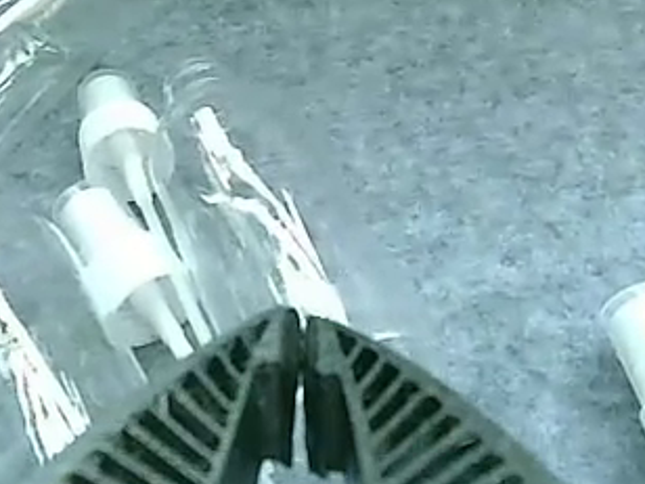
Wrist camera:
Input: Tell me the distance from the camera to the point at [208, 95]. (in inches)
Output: 11.0 in
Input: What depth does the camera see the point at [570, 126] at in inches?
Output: 10.3 in
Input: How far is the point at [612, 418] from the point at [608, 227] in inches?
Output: 2.1 in
